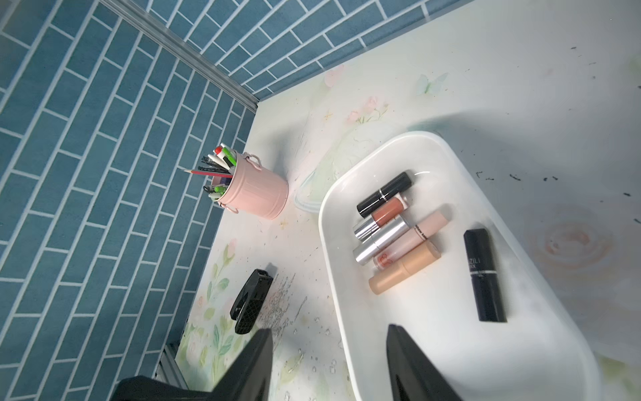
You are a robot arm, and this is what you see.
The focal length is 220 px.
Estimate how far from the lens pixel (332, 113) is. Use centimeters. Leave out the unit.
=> 45
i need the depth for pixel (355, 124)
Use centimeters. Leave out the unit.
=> 40
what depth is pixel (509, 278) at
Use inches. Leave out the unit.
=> 8
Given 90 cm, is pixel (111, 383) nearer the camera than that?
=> yes
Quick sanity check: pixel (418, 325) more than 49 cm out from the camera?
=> no
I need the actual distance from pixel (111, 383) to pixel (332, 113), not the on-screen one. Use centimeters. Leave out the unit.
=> 80
